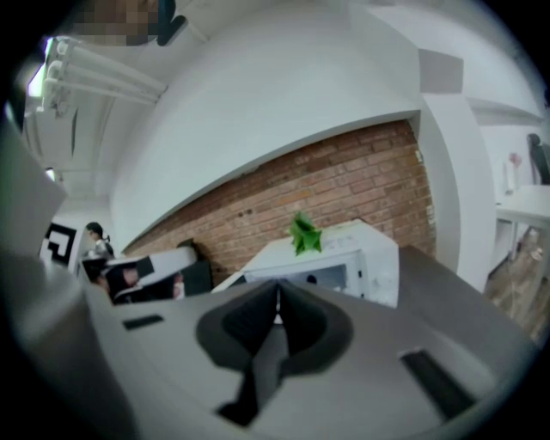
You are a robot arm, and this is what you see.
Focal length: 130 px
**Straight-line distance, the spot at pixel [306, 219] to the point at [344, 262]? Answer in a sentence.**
As the crow flies, the spot at pixel [306, 219] to the point at [344, 262] is 16.7 cm.

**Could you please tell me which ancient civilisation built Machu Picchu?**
The Inca

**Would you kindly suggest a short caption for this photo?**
Gripper's fisheye view of a bright room

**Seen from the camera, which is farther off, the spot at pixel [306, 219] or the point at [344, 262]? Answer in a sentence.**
Of the spot at pixel [306, 219] and the point at [344, 262], the one sitting further away is the spot at pixel [306, 219].

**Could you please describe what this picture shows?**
A fisheye view from a gripper shows a room with white walls and a brick section, a bright green object on a white boxy item, and a person in the background on the left.

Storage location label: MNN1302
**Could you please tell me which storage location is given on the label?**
MNN1302

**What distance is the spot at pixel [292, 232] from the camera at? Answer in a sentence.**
The camera's distance to the spot at pixel [292, 232] comes out to 39.5 cm.

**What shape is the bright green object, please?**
It has a pointed, star-like or leafy shape.

